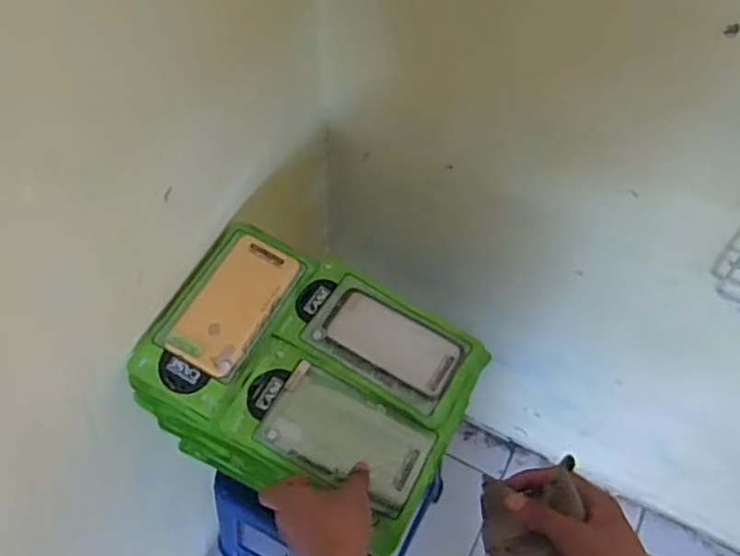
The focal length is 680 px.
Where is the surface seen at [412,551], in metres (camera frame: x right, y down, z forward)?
(0.093, 0.595, 1.469)

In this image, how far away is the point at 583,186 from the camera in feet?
2.71

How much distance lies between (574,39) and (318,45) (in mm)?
307

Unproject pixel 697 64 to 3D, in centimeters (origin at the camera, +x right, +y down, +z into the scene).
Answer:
(30.1, -19.6, 62.3)

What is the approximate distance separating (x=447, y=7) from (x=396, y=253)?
18.51 inches

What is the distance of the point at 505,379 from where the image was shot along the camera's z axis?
1366mm

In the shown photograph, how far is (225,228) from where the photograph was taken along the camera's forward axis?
0.79 m

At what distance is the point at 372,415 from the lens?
69.6cm

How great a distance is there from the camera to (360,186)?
1.03m

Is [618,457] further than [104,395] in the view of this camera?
Yes

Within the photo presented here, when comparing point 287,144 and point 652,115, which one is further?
point 287,144

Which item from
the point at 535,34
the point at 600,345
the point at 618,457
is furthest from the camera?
the point at 618,457

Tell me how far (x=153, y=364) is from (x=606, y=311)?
0.67 m

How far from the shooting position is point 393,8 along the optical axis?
728 mm

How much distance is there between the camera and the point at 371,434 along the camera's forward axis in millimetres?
686

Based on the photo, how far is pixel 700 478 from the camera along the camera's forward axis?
4.373ft

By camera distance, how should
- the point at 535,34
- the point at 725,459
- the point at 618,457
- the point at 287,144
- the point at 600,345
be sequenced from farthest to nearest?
the point at 618,457 > the point at 725,459 > the point at 600,345 > the point at 287,144 > the point at 535,34

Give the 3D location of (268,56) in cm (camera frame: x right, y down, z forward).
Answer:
(-11.0, -23.9, 73.2)

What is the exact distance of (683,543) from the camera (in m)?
1.52

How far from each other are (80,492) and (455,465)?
982mm

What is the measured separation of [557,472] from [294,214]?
0.56 meters

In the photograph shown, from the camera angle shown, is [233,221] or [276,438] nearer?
[276,438]

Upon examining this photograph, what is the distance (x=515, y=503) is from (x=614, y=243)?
1.581 ft
